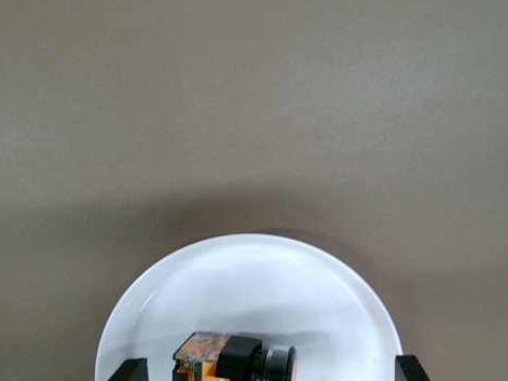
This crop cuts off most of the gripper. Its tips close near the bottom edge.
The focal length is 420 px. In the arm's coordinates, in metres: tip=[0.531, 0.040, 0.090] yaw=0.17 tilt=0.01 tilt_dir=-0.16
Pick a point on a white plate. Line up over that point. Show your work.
White plate: at (273, 288)
Going straight down, the gripper lands at: (278, 291)
Gap right in the picture ~ -0.003 m
Gap up in the picture ~ 0.001 m
Picture right, in the arm's axes = (cos(yaw), sin(yaw)) = (cos(0.17), sin(0.17)) = (0.986, 0.169)
Picture up, in the arm's axes = (-sin(yaw), cos(yaw)) = (-0.169, 0.986)
Move = gap right * picture right + gap up * picture up = -0.003 * (0.986, 0.169) + 0.001 * (-0.169, 0.986) = (-0.003, 0.000) m
New position = tip + move = (0.531, 0.040) + (-0.003, 0.000) = (0.528, 0.040) m
Length of the move = sqrt((-0.003)**2 + 0.000**2) = 0.003 m
Lined up before the move (within 0.02 m)? 0.003 < 0.02, so yes
